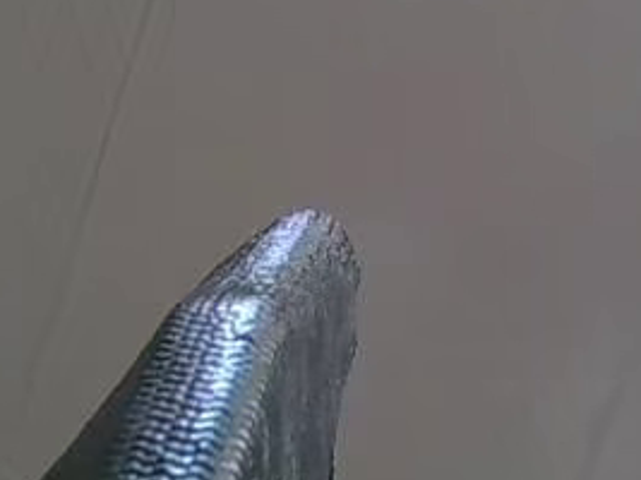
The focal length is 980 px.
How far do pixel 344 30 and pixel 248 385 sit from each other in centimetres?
18.0

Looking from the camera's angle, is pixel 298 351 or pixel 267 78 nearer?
pixel 298 351

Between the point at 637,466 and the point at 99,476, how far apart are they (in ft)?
0.626

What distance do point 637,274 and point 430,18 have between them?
0.077 meters

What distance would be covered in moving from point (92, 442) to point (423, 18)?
0.177 meters

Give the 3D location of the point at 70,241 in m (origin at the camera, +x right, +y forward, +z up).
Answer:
(-0.070, 0.297, 0.000)

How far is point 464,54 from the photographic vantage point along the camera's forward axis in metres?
0.226

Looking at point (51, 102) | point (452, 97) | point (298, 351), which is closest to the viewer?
point (298, 351)

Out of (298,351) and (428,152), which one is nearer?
(298,351)

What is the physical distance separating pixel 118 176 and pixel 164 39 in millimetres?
42

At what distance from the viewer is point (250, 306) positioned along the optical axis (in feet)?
0.257

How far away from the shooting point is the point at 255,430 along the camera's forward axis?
67 mm

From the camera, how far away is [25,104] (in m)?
0.294

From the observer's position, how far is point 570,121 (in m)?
0.217

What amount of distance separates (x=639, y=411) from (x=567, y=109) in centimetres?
7.4

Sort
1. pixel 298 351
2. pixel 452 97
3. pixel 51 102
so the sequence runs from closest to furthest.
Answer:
pixel 298 351 < pixel 452 97 < pixel 51 102

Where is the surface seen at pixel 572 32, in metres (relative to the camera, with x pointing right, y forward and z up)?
(0.057, 0.212, 0.047)

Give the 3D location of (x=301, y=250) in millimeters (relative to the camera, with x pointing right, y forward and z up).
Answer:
(-1, 91, -1)

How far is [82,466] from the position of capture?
6.7 centimetres

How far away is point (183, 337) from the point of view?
75 millimetres

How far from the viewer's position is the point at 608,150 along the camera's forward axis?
214mm

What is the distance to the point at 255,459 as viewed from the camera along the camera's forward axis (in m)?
0.067
